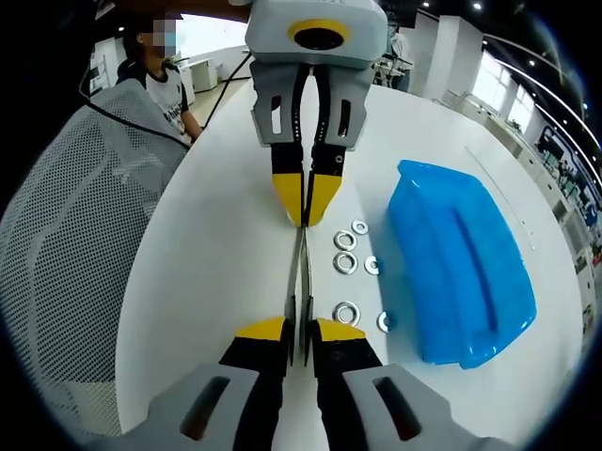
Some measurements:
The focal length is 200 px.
From the lens, the point at 151,333 is about 4.1 in away.
The scene depth at the point at 345,256 is 6.1 in.
Seen from the camera, the point at 281,281 lies at a depth of 5.5 in.
In this image, the depth of the point at 414,314 is roughly 5.0 in.
In this photo, of the point at 343,180 and the point at 165,345, the more distant one is the point at 343,180.
From the lens, the point at 137,277 is about 5.1 in away.
